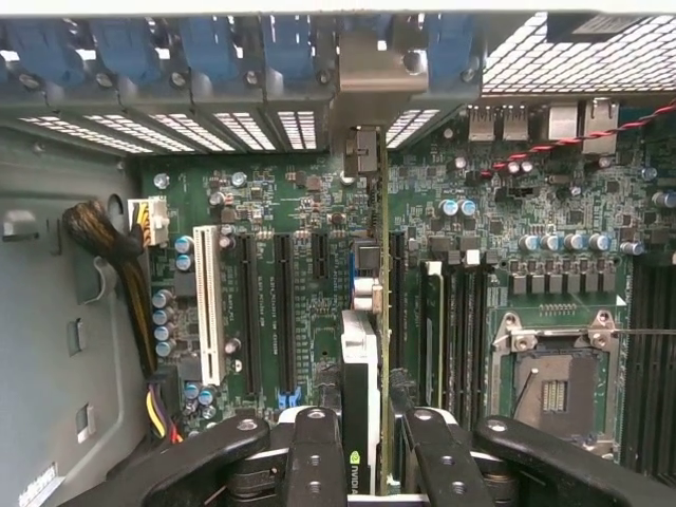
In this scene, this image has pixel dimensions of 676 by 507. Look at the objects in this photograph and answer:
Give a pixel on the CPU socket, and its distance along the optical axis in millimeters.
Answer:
[552,386], 244 millimeters

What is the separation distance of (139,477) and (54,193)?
13.0cm

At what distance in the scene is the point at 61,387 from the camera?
0.164m

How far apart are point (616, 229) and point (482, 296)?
3.44 inches

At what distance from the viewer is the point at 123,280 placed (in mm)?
210

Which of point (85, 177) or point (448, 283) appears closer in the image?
point (85, 177)

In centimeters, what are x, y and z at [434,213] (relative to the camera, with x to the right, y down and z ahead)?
(5.4, -2.5, 23.2)

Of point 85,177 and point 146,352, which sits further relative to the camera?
point 146,352

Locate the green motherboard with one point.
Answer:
(265,200)

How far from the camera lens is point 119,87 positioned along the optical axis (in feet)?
0.375

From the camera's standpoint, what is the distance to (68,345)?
0.169 metres

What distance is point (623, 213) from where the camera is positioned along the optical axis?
23.6 centimetres

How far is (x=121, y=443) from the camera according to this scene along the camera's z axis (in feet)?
0.686

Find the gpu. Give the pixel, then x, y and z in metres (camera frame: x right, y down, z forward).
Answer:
(360,365), at (0.007, 0.032, 0.123)

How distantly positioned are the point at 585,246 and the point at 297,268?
16.5 cm

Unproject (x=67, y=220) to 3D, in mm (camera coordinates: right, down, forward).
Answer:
(-104, -15, 158)

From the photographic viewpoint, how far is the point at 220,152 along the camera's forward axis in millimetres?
221

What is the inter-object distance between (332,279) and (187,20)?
156 millimetres

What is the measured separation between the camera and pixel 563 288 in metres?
0.234

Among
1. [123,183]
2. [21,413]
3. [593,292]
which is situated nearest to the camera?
[21,413]
